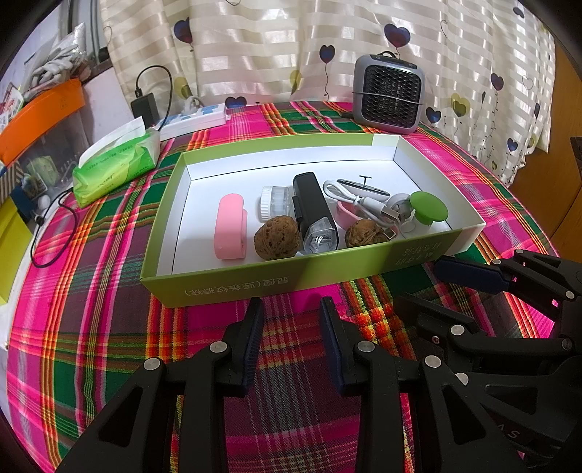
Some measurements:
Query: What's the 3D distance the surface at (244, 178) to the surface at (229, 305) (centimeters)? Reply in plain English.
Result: The Euclidean distance from the surface at (244, 178) to the surface at (229, 305) measures 13.3 cm.
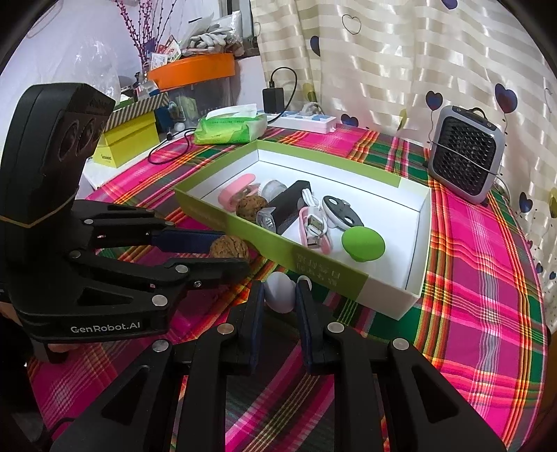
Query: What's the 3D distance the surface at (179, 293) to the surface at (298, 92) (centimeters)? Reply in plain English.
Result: The Euclidean distance from the surface at (179, 293) to the surface at (298, 92) measures 55.9 cm.
